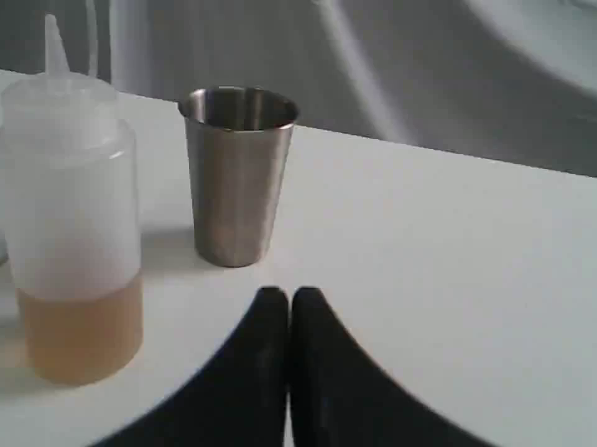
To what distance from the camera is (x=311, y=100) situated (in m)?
1.142

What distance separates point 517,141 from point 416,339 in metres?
0.890

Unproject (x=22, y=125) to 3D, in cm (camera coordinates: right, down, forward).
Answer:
(-12.8, -4.6, 25.4)

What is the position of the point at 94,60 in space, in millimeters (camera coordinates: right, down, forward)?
(-414, -333, 1119)

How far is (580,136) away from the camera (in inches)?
45.69

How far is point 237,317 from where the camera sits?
39.4 centimetres

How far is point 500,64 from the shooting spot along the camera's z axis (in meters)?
1.104

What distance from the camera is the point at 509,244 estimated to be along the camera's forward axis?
0.545 m

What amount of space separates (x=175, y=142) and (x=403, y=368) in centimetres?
36.5

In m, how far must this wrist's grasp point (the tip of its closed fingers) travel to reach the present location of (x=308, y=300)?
0.014

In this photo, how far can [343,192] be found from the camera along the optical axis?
0.582m

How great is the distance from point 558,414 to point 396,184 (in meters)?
0.307

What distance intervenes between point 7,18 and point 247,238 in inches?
36.77

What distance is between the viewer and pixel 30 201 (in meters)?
0.267

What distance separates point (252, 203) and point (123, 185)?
140 mm

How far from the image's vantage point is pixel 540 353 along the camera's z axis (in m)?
0.417

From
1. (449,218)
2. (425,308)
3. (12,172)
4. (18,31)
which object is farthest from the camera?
(18,31)

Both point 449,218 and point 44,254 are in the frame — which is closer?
point 44,254

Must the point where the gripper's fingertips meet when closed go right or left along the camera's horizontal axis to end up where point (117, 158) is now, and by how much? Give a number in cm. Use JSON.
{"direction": "left", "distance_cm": 9.1}

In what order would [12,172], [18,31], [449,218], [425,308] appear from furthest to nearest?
1. [18,31]
2. [449,218]
3. [425,308]
4. [12,172]

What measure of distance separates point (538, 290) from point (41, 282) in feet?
1.290

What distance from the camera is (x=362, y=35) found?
108.3cm

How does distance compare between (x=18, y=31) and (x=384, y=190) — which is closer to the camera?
(x=384, y=190)

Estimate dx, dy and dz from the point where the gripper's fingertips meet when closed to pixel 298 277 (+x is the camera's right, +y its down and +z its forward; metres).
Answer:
(0.001, 0.019, 0.324)

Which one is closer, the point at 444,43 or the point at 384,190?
the point at 384,190

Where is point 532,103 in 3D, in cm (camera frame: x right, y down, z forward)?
(47.2, -24.2, 113.6)

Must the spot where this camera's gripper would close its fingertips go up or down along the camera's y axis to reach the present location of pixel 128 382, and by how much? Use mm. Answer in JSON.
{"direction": "down", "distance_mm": 71}
